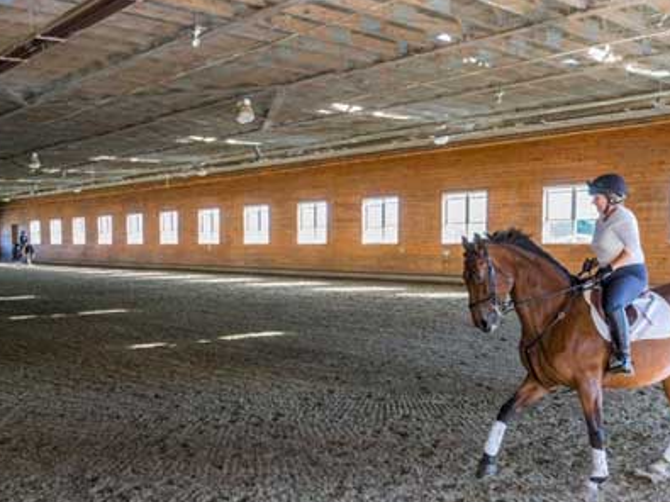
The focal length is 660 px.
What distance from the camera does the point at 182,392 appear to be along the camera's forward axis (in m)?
6.33

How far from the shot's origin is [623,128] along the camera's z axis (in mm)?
15790

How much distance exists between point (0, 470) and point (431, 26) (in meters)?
7.21

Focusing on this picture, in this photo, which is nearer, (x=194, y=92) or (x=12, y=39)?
(x=12, y=39)

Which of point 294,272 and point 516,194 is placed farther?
point 294,272

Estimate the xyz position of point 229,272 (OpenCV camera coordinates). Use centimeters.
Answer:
(-426, 87, 2597)

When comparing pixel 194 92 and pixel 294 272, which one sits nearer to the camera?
pixel 194 92

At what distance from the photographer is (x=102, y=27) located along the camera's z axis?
8154 millimetres

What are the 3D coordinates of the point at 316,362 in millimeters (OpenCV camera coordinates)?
(-242, 1367, 7967)

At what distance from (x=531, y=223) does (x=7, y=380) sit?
46.0 feet

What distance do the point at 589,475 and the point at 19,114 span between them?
12.4m

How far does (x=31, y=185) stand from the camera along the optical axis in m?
29.9

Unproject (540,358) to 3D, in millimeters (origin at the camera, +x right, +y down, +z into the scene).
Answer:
(1250, 672, 4155)

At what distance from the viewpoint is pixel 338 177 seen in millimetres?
22453

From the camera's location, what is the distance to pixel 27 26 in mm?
7889

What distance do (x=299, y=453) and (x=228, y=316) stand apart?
26.0 ft

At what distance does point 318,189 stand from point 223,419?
59.3 feet

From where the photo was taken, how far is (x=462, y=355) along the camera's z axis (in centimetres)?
848

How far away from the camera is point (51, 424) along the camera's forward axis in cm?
516

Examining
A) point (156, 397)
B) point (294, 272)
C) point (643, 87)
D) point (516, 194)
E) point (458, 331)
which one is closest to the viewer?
point (156, 397)

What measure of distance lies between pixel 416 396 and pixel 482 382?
100cm

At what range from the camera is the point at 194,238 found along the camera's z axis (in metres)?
28.1

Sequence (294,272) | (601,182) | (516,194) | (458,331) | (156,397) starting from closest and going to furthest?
(601,182), (156,397), (458,331), (516,194), (294,272)
